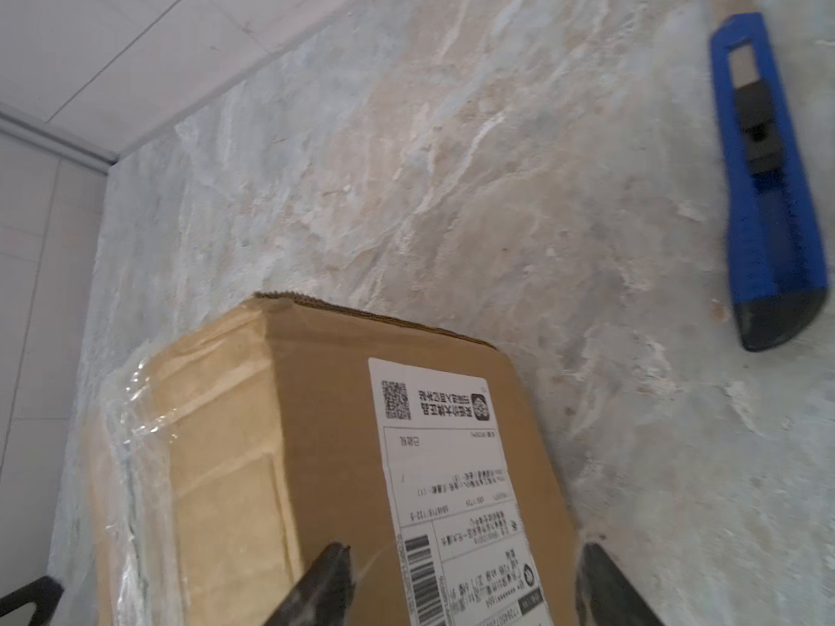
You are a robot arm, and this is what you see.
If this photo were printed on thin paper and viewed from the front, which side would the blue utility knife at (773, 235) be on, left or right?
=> right
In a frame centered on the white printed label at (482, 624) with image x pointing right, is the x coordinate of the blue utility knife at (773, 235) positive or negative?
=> positive
